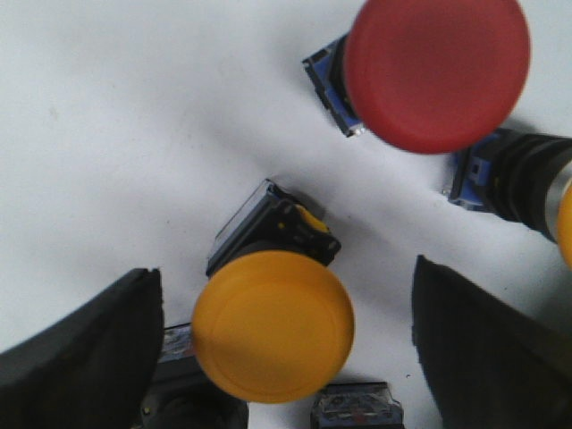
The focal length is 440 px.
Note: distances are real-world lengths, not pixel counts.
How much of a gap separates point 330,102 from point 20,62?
0.110 meters

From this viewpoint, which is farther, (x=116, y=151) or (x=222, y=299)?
(x=116, y=151)

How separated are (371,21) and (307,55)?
2.93 inches

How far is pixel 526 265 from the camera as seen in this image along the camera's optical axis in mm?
186

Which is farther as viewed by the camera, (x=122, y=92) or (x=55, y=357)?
(x=122, y=92)

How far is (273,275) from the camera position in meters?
0.098

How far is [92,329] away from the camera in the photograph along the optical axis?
0.081 m

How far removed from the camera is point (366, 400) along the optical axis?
0.186 metres

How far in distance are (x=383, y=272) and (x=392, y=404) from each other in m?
0.055

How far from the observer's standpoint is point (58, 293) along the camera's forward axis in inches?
6.97

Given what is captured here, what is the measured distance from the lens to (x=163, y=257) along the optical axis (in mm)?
176

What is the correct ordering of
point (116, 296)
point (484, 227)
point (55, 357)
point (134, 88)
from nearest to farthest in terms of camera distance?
point (55, 357) < point (116, 296) < point (134, 88) < point (484, 227)

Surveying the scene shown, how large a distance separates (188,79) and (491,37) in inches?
4.16

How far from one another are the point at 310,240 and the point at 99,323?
70 mm

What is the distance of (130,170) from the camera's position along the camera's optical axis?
0.167m

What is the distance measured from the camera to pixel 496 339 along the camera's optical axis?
81mm

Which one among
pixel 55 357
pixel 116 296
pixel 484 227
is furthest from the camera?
pixel 484 227

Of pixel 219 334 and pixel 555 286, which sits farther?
pixel 555 286

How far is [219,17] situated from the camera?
0.156m

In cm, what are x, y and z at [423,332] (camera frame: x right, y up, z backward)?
(3.4, -3.4, -11.0)

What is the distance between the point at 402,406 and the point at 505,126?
0.425 feet

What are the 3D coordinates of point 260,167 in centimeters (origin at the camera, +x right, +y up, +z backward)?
(-1.0, 1.0, -17.0)

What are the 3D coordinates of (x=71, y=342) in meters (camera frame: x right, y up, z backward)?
(-0.037, -0.025, -0.075)
